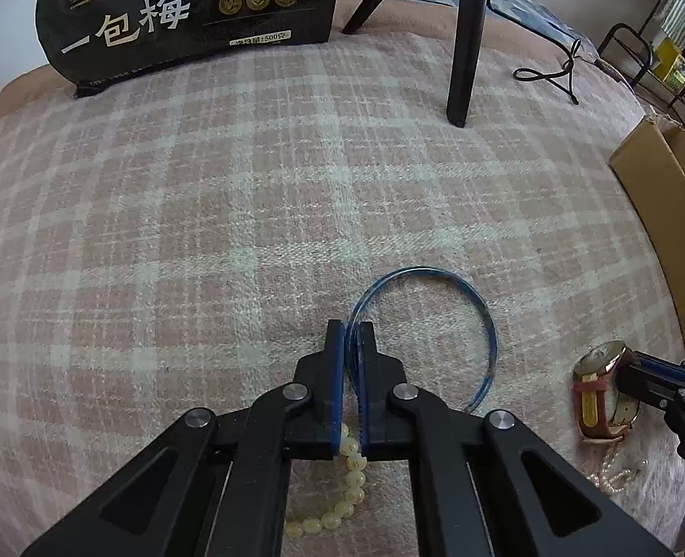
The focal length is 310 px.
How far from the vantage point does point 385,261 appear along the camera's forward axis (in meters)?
0.14

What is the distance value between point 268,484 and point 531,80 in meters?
0.34

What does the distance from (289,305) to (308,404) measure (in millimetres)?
55

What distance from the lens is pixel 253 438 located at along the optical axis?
6.4cm

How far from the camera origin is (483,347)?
12.9 cm

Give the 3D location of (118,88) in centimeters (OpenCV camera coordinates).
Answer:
(-17.5, -14.0, 15.9)

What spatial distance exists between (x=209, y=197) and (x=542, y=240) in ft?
0.59

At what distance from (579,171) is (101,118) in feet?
1.17

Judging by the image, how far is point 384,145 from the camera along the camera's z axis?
16.0cm

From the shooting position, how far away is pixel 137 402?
104mm

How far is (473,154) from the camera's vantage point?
165 millimetres

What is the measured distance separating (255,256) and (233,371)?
5.0cm

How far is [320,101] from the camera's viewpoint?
0.17 m

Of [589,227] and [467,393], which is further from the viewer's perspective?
[589,227]

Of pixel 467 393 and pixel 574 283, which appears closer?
pixel 467 393

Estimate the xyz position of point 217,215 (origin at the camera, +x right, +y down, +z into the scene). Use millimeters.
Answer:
(-59, -29, 136)

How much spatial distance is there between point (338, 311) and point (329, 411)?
2.22 inches

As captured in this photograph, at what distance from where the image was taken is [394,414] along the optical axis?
0.08m

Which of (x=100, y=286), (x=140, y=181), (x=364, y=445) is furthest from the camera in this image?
(x=140, y=181)

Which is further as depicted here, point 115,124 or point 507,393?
point 115,124

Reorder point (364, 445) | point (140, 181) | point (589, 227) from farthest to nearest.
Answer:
point (589, 227), point (140, 181), point (364, 445)

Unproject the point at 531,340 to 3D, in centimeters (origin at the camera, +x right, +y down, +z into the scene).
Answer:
(9.3, 3.3, 13.2)

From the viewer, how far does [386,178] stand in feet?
0.50
